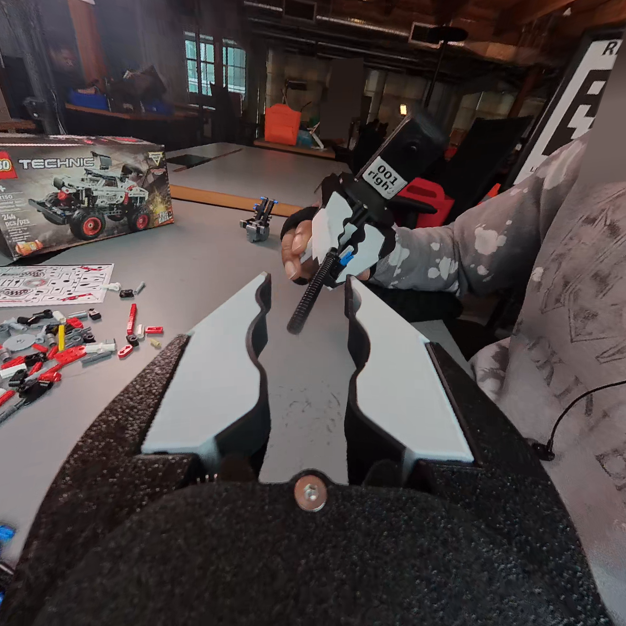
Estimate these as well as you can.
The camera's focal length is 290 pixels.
What's the 3D distance point 275,332 to point 182,594?
[A] 168 millimetres
[B] 312 millimetres
[B] 312 millimetres
how much behind point 493,353 is point 361,26
[A] 8838 millimetres
[B] 4242 millimetres
[B] 4242 millimetres
Compute the depth of point 34,250 in camera coordinates.
[A] 262 millimetres
[B] 895 millimetres
[C] 594 millimetres
[D] 394 millimetres
[D] 394 millimetres
